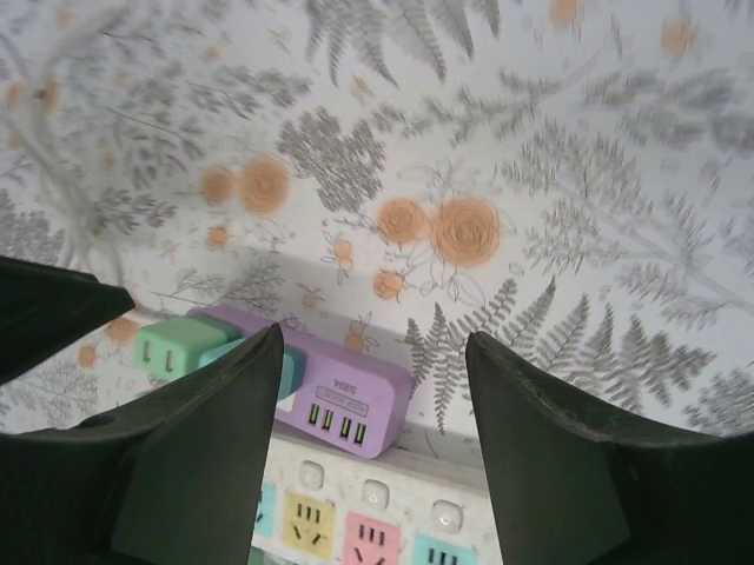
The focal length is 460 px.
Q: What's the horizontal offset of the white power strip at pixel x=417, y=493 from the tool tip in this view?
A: 2.3 cm right
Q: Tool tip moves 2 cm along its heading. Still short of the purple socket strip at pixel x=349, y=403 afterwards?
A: yep
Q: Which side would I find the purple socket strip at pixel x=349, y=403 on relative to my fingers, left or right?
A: left
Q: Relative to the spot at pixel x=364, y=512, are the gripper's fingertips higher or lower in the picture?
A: higher
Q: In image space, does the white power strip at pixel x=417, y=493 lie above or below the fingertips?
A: below
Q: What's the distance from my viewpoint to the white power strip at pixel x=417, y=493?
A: 25.1 cm
